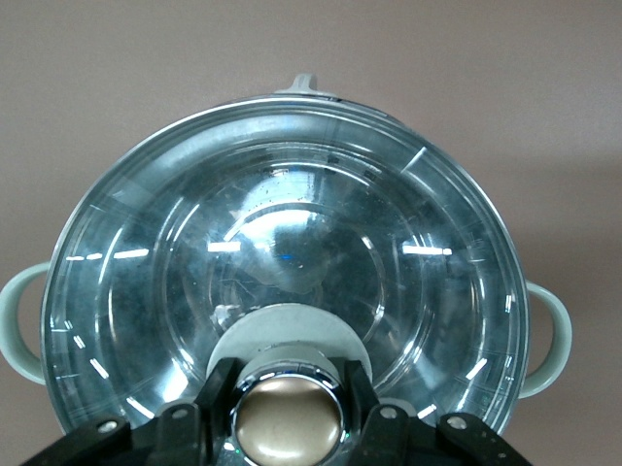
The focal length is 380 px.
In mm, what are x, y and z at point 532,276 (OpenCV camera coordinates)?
(193, 35, 332)

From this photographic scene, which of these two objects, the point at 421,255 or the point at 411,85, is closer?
the point at 421,255

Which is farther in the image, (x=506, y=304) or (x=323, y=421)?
(x=506, y=304)

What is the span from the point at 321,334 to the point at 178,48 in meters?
0.259

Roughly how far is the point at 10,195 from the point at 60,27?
0.137 m

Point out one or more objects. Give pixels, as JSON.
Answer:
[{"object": "glass lid", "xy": [282, 291]}]

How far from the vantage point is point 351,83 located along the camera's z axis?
0.301m

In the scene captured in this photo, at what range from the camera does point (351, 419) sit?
0.126 m

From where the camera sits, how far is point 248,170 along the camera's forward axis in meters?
0.174

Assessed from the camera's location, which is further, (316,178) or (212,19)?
(212,19)

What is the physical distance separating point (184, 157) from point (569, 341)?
217 millimetres

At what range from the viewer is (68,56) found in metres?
0.287

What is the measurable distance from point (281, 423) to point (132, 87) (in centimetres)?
28.0

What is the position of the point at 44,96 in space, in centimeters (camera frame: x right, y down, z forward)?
(-21.0, -11.0, 29.1)

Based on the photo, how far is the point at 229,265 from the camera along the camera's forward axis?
0.185 m

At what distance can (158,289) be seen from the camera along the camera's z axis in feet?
0.609

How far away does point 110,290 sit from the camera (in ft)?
0.581

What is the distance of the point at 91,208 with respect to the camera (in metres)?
0.160
